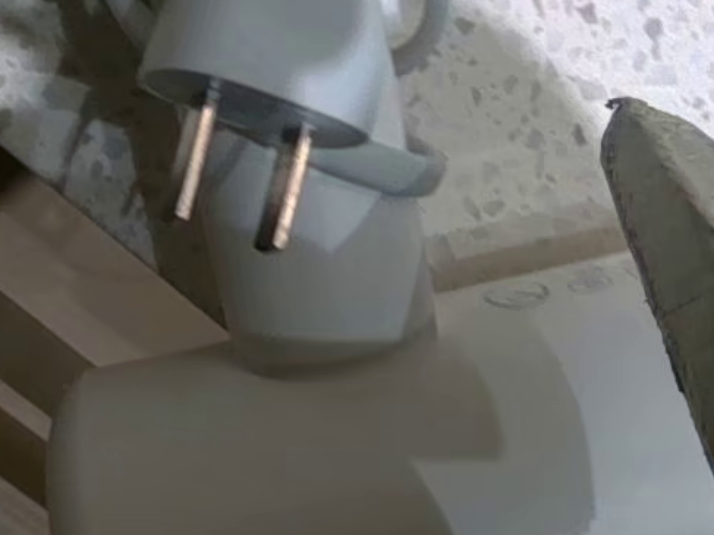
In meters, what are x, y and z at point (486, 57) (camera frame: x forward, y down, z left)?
(0.200, -0.044, -0.026)

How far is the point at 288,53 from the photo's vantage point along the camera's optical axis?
0.128 m

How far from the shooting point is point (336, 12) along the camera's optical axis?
0.130m

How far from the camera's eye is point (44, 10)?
0.566 feet

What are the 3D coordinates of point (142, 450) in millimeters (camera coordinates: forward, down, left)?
(162, 31, 37)

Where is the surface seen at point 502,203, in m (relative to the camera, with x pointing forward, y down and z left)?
(0.210, -0.014, -0.030)

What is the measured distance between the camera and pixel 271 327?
6.60 inches

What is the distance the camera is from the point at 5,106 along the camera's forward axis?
0.178 metres

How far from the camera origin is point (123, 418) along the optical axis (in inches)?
6.51

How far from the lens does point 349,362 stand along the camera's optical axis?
173mm

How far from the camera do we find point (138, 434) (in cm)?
16.4

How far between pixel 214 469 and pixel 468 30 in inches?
3.98

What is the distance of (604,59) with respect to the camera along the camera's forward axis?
20.6 centimetres
